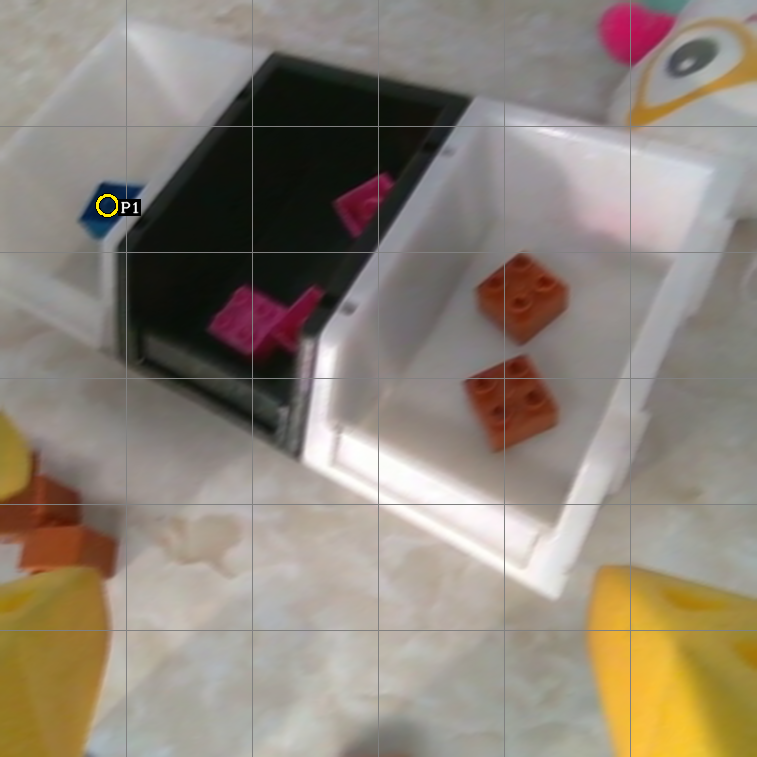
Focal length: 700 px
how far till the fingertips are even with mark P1 35.9 cm.
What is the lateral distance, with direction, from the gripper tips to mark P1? Left 14.6 cm.
